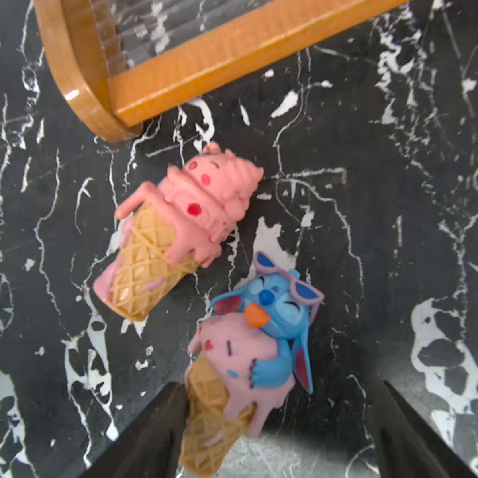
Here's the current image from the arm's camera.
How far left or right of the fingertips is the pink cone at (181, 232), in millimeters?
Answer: Close to 36 mm left.
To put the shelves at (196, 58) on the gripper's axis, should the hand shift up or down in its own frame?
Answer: The gripper should go up.
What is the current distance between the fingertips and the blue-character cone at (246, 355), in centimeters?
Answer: Something like 2.2 cm.
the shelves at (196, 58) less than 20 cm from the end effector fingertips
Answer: Yes
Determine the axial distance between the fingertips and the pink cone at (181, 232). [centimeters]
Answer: About 2.5 cm along the axis.
